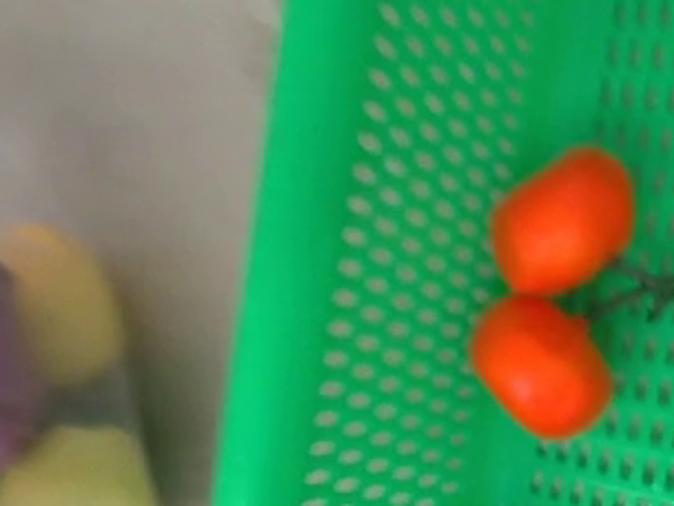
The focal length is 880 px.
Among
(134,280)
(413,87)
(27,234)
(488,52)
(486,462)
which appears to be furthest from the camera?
(134,280)

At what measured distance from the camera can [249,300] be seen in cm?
19.8

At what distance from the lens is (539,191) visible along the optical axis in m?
0.228

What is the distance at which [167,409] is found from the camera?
33.0 cm

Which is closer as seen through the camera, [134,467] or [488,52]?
[488,52]

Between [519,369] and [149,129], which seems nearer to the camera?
[519,369]

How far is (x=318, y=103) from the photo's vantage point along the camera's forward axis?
0.193m

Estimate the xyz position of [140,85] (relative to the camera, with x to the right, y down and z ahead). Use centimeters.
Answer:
(-7.3, -6.2, 34.4)

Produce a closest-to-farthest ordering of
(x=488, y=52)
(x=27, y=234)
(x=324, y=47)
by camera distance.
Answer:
1. (x=324, y=47)
2. (x=488, y=52)
3. (x=27, y=234)

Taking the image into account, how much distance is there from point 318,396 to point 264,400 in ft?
0.043

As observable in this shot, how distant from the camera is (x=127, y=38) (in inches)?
13.73

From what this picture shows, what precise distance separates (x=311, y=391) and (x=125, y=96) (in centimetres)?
18.8

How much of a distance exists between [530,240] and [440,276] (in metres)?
0.026

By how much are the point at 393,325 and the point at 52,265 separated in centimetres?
13.4

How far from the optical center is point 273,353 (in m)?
0.196

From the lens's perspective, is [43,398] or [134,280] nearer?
[43,398]

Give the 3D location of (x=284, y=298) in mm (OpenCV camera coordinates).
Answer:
(-11, 10, 195)

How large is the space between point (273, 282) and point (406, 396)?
0.056 meters

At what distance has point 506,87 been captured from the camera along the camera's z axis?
0.243 m

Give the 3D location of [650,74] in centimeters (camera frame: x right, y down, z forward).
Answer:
(9.0, -5.1, 24.8)

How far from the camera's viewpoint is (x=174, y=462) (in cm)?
32.7

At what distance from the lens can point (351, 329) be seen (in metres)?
0.209

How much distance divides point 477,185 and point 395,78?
0.045m
